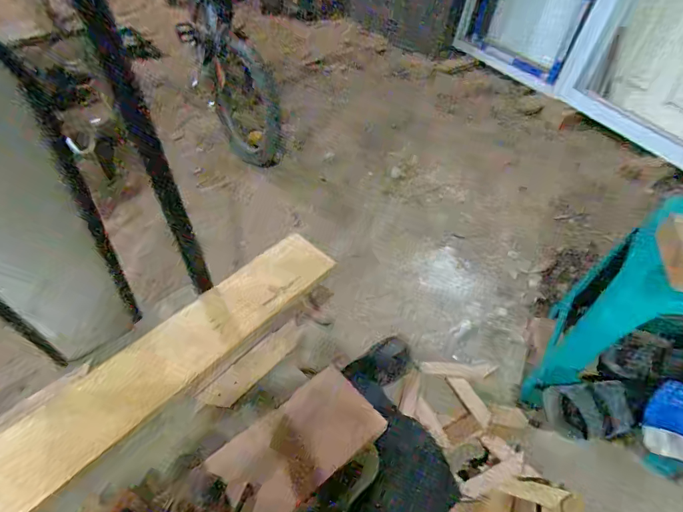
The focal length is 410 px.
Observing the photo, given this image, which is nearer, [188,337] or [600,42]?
[188,337]

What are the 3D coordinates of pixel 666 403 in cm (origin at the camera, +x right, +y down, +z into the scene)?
(62.3, 28.2, 77.8)

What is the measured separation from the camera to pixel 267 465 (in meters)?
0.480

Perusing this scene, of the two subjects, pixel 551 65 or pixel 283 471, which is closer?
pixel 283 471

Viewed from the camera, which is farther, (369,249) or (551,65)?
(551,65)

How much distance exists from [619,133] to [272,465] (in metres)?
1.895

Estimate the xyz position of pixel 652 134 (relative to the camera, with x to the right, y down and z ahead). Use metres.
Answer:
(1.233, -0.482, 1.610)

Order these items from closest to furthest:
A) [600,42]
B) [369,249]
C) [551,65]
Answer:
[369,249], [600,42], [551,65]

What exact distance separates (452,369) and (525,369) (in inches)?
8.10

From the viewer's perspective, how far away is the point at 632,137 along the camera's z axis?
1.670 m

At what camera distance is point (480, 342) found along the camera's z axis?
1.117 meters

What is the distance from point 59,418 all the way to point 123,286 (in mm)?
183

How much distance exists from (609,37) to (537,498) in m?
1.763

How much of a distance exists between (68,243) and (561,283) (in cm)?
122.8

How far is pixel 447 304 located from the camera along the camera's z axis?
3.960ft

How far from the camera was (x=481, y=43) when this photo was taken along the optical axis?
2016mm

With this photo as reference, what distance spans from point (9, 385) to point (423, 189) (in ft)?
4.395

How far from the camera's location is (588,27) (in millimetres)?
1697

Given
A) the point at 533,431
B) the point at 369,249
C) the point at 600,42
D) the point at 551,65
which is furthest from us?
the point at 551,65

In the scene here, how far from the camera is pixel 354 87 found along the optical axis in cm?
140.0

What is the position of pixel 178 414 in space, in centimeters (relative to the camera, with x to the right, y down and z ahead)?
(-21.6, 21.0, 53.8)

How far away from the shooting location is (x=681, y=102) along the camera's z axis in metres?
1.522

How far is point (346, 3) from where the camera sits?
4.087ft
